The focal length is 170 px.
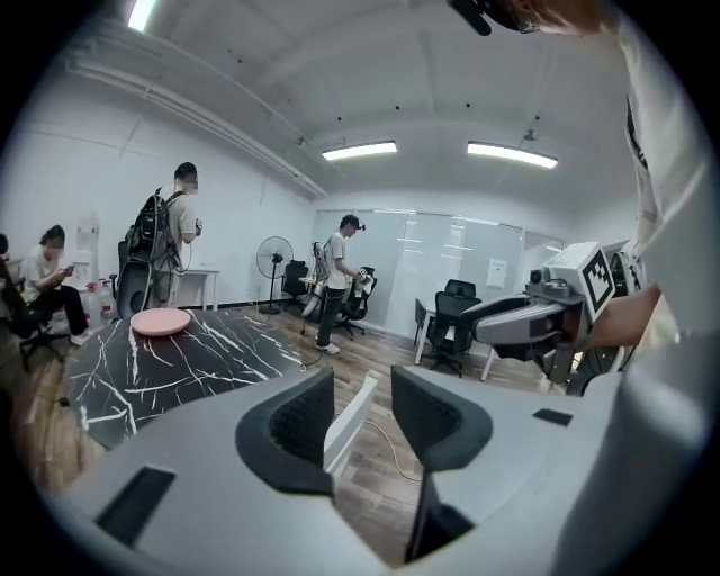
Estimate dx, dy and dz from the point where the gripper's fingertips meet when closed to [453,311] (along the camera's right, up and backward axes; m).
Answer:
(0.991, -0.204, -1.584)

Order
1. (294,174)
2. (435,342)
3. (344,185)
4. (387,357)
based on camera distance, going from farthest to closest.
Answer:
(344,185)
(294,174)
(387,357)
(435,342)

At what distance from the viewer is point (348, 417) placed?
20.4 cm

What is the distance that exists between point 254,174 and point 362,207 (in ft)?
6.980

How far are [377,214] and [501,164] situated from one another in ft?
8.530

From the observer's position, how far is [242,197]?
7.596 ft

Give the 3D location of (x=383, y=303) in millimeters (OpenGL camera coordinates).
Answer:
(400, -294, -3104)

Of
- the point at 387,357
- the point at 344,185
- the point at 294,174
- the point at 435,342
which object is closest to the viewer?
the point at 435,342

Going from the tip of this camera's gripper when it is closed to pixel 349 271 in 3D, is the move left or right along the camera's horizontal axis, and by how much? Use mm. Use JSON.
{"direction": "left", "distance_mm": 139}

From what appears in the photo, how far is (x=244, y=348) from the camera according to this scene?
1.673ft

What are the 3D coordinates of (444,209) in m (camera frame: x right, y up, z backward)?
(1.493, 1.389, -2.707)

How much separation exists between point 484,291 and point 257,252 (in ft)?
13.295

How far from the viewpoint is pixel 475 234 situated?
2523 mm

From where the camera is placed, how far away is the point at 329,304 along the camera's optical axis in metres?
1.861

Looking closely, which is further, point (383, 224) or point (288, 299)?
point (288, 299)

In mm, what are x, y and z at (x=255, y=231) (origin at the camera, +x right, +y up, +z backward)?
(-1903, 1016, -2701)

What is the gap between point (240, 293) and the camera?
266.5 centimetres

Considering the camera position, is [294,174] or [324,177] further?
[324,177]

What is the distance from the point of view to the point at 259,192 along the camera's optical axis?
256.3 cm

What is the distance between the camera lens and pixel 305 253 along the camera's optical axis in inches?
152.84

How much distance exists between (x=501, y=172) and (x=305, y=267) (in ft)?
14.579

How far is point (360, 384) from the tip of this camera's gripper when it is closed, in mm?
1612

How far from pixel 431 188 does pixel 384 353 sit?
2980 mm

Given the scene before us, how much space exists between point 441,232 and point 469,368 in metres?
2.216

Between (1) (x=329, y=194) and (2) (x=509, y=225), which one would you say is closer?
(2) (x=509, y=225)

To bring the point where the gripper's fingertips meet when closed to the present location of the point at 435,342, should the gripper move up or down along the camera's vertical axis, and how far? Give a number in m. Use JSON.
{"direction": "down", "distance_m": 0.570}

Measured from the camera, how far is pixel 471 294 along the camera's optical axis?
5.247ft
